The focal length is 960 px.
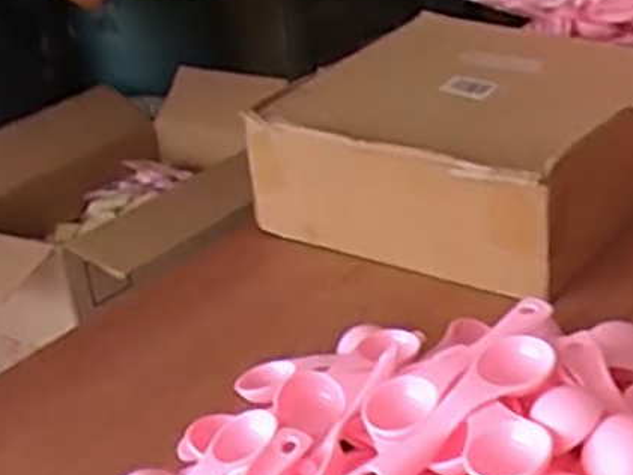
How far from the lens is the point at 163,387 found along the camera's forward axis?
0.639 metres

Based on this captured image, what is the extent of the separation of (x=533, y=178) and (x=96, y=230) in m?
1.786

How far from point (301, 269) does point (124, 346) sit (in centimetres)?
15.4

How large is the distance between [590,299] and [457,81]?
0.786 ft

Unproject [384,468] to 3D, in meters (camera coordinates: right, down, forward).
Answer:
(0.030, 0.104, 0.428)

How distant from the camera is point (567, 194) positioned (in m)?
0.636

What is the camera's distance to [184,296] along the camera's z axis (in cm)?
69.2

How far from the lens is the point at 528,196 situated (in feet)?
2.024

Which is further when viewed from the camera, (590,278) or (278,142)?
(278,142)

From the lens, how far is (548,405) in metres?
0.422

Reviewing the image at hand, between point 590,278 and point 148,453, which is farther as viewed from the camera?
point 590,278

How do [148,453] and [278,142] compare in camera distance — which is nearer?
[148,453]

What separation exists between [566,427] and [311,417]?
151 mm

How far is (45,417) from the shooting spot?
0.613 metres

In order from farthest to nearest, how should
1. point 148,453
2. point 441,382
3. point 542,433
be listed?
point 148,453, point 441,382, point 542,433

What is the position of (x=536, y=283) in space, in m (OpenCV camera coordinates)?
(0.151, 0.031, 0.655)

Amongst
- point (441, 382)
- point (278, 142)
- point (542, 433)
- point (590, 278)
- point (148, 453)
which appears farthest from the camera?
point (278, 142)

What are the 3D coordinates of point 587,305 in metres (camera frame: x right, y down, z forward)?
(0.183, 0.046, 0.643)

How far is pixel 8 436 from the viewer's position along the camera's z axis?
601 mm

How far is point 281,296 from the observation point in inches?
28.28

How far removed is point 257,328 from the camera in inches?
27.34

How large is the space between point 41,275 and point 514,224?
5.505 feet

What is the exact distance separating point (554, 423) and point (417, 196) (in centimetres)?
30.2
